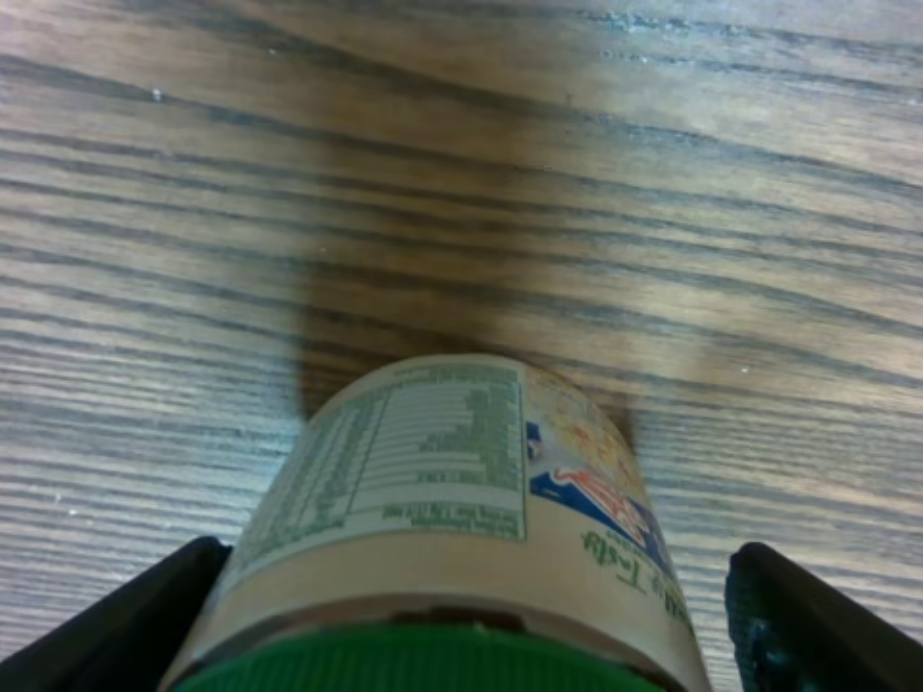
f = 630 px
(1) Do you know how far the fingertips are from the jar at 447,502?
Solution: About 3cm straight-line.
